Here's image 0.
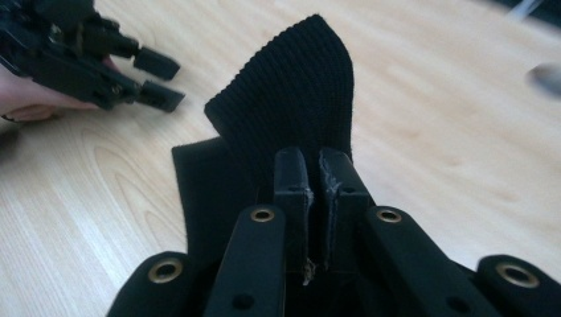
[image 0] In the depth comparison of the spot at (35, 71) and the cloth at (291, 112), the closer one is the cloth at (291, 112).
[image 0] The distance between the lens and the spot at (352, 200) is 8 centimetres.
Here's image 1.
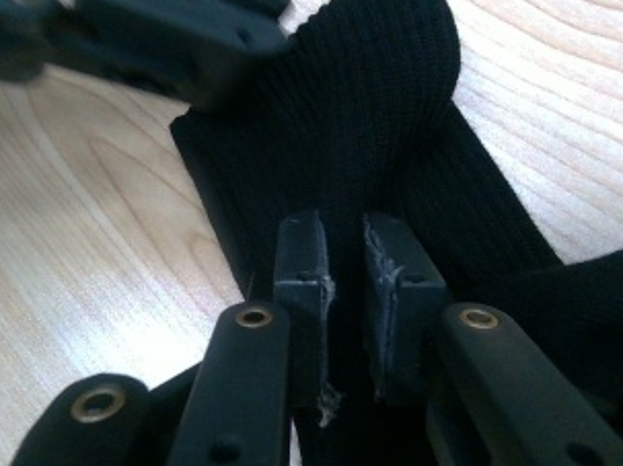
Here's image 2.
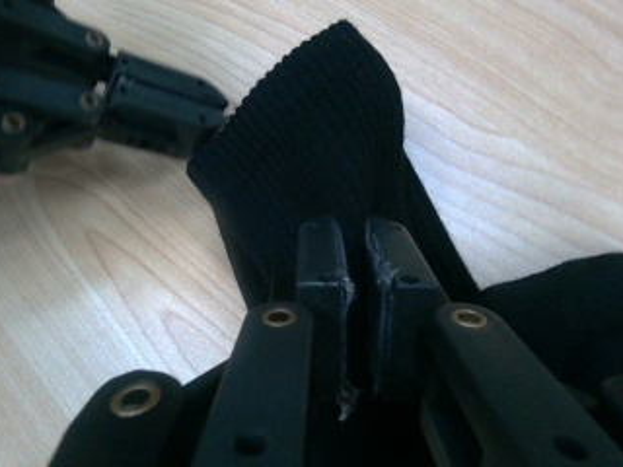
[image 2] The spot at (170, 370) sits 14 centimetres from the camera.
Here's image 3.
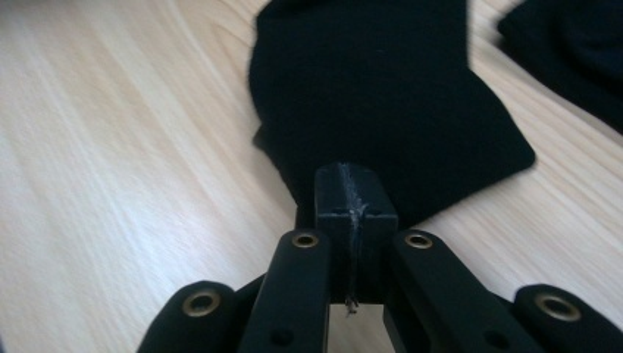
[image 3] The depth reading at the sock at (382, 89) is 12 centimetres.
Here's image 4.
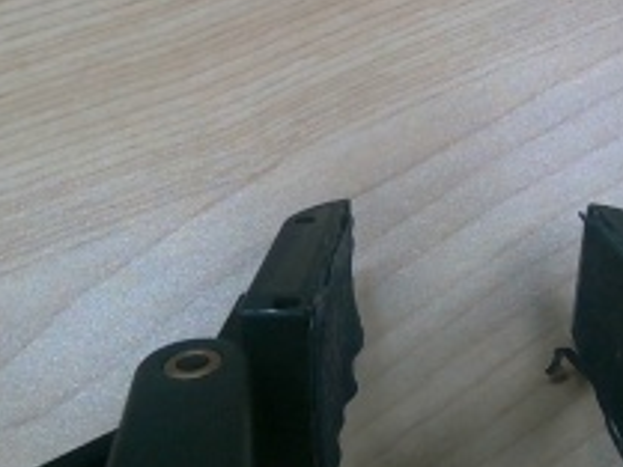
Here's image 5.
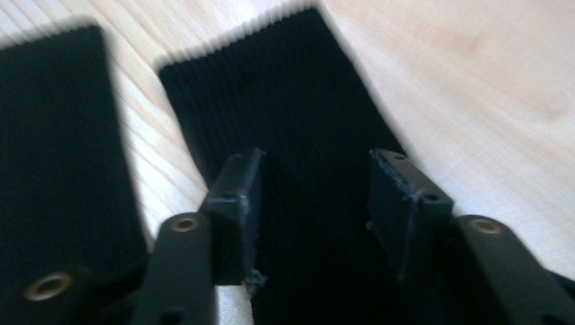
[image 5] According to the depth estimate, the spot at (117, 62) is 12 centimetres from the camera.
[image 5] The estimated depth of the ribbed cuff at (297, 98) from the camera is 10 centimetres.
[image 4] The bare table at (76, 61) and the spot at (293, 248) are 8 centimetres apart.
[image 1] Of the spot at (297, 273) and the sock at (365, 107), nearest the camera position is the spot at (297, 273).
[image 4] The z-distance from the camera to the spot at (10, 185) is 13 centimetres.
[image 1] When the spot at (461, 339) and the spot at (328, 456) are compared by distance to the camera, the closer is the spot at (461, 339).
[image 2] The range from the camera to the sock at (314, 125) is 11 centimetres.
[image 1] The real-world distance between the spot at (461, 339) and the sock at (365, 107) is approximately 6 centimetres.
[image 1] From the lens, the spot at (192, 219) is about 13 centimetres away.
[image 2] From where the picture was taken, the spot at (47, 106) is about 12 centimetres away.
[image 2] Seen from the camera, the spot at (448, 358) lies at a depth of 6 centimetres.
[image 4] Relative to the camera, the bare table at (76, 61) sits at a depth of 14 centimetres.
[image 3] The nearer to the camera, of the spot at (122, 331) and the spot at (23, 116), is the spot at (122, 331).
